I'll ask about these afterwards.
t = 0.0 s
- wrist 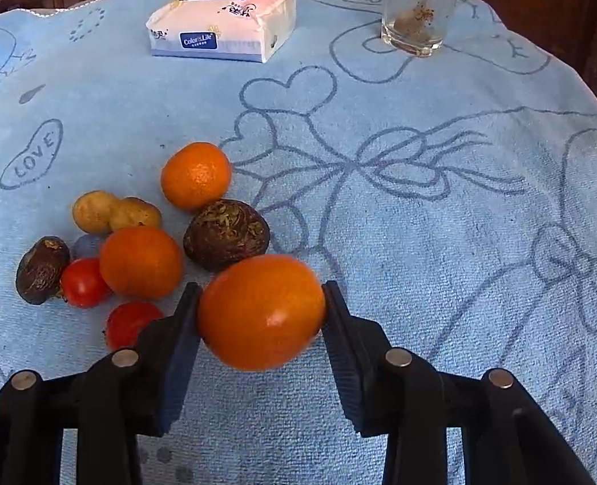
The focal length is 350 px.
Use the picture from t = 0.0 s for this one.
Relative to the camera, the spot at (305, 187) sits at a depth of 201 mm.
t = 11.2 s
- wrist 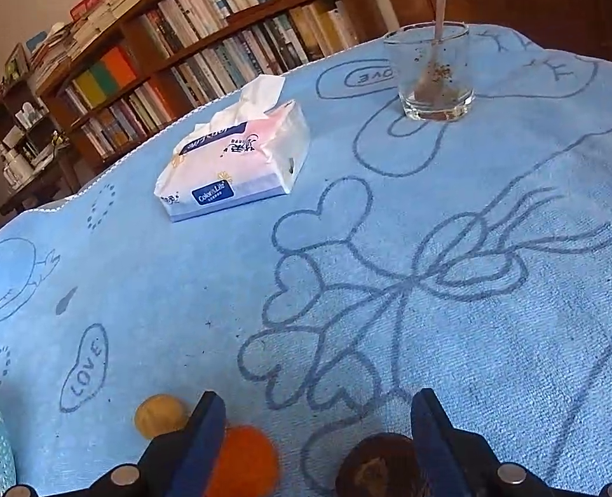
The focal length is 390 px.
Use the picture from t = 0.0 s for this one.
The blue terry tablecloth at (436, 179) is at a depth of 204 mm.
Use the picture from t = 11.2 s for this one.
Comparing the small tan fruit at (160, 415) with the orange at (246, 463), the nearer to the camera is the orange.
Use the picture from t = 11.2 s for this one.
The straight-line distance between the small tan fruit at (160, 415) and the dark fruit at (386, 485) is 125 mm.
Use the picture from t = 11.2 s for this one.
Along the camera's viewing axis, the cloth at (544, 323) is 152 mm out.
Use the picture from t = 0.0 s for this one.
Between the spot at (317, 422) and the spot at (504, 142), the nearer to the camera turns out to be the spot at (317, 422).
